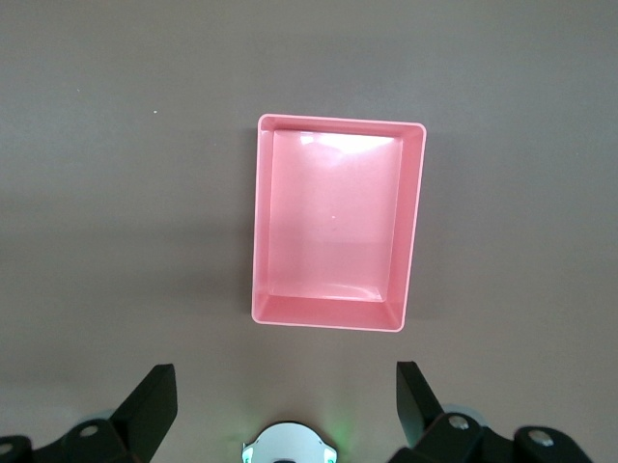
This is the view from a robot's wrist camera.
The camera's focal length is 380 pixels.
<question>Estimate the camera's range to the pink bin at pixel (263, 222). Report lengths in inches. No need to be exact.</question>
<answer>Around 24 inches.</answer>
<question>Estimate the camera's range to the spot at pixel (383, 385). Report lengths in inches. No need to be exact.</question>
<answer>Around 28 inches.</answer>
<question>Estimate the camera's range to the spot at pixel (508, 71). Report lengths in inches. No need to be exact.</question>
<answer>Around 24 inches.</answer>
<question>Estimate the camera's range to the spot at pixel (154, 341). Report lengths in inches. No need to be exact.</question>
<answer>Around 28 inches.</answer>
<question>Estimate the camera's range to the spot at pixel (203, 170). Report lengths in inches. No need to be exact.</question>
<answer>Around 25 inches.</answer>
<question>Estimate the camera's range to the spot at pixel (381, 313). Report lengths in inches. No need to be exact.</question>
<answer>Around 26 inches.</answer>
